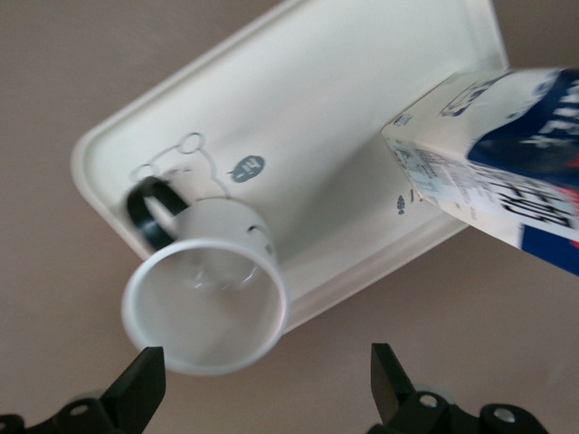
Prompt: whether point (342, 161) is farther from the viewer than point (131, 325)
A) Yes
B) No
Response: A

Prompt: Check which of point (452, 144) and point (3, 181) is farther from the camera.
A) point (452, 144)
B) point (3, 181)
Response: B

Prompt: How much distance separates the camera from point (535, 181)?
A) 230 mm
B) 90 mm
C) 144 mm
Response: C

Prompt: Given 200 mm, is point (429, 214) nearer the camera than that?
A) No
B) Yes
Response: A

